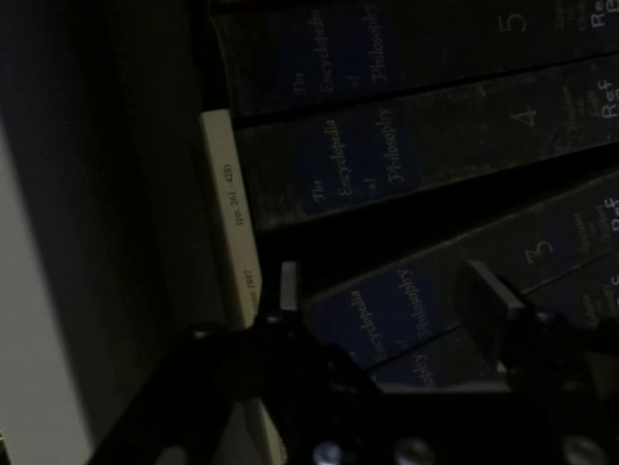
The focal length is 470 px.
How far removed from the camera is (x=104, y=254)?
0.22 metres

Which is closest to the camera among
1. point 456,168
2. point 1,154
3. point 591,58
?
point 1,154

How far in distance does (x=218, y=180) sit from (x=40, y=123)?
0.07 metres

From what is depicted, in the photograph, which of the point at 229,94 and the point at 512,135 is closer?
the point at 229,94

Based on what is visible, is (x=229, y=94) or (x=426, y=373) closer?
(x=229, y=94)

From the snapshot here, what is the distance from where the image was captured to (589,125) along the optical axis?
275 millimetres

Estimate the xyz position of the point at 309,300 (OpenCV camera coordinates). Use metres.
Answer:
(0.000, 0.035, 0.244)

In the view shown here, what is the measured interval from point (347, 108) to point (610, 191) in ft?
0.55

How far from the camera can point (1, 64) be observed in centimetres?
13.6

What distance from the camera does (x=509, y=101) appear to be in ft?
0.85

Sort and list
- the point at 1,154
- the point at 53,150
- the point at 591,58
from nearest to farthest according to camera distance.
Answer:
the point at 1,154, the point at 53,150, the point at 591,58

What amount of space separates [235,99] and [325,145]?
0.05 m

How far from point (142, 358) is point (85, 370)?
10.4 cm

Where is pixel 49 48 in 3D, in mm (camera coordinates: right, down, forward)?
(-112, -79, 202)

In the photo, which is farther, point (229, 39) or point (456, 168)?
point (456, 168)

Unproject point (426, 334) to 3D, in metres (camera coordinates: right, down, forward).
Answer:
(0.064, 0.056, 0.257)

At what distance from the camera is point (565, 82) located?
0.27 meters

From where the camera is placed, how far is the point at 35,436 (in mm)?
146

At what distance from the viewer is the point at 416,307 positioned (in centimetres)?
25.5

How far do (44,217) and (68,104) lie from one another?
3.59 inches

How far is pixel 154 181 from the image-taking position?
426 mm

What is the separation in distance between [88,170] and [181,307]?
23.8 centimetres

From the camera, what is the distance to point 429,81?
0.25 m
